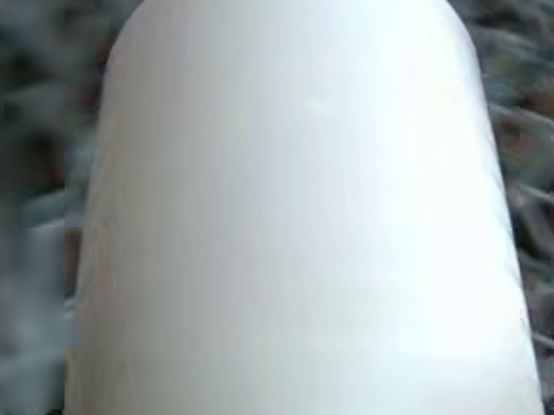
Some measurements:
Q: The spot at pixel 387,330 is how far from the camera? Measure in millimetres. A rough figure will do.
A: 64
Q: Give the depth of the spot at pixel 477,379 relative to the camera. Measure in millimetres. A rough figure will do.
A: 67
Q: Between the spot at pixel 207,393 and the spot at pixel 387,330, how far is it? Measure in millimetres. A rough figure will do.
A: 20
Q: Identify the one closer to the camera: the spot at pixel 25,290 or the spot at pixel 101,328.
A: spot at pixel 101,328
